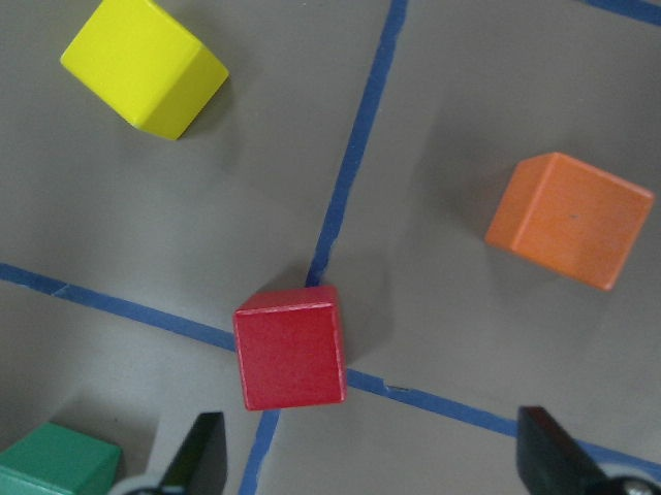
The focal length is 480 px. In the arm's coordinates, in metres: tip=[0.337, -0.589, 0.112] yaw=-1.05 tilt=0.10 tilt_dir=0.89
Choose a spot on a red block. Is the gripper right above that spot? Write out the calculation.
Red block: pixel (287, 330)
Going straight down, the gripper lands at: (361, 345)
Offset right in the picture ≈ -0.034 m
Offset up in the picture ≈ 0.019 m
Picture right, in the arm's axes = (cos(yaw), sin(yaw)) = (cos(-1.05), sin(-1.05)) = (0.498, -0.867)
Picture up, in the arm's axes = (-sin(yaw), cos(yaw)) = (0.867, 0.498)
Move = offset right · picture right + offset up · picture up = -0.034 · (0.498, -0.867) + 0.019 · (0.867, 0.498) = (0.000, 0.039) m
Goal = tip + move = (0.337, -0.589) + (0.000, 0.039) = (0.337, -0.550) m
Length of the move = √(0.000² + 0.039²) = 0.039 m
Lined up (within 0.02 m)? 0.039 ≥ 0.02, so no
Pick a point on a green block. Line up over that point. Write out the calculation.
Green block: pixel (60, 461)
Going straight down, the gripper lands at: (361, 345)
Offset right in the picture ≈ -0.162 m
Offset up in the picture ≈ -0.055 m
Picture right, in the arm's axes = (cos(yaw), sin(yaw)) = (cos(-1.05), sin(-1.05)) = (0.498, -0.867)
Picture up, in the arm's axes = (-sin(yaw), cos(yaw)) = (0.867, 0.498)
Move = offset right · picture right + offset up · picture up = -0.162 · (0.498, -0.867) + (-0.055) · (0.867, 0.498) = (-0.128, 0.113) m
Goal = tip + move = (0.337, -0.589) + (-0.128, 0.113) = (0.209, -0.476) m
Length of the move = √((-0.128)² + 0.113²) = 0.171 m
Already lined up (within 0.02 m)? 0.171 ≥ 0.02, so no
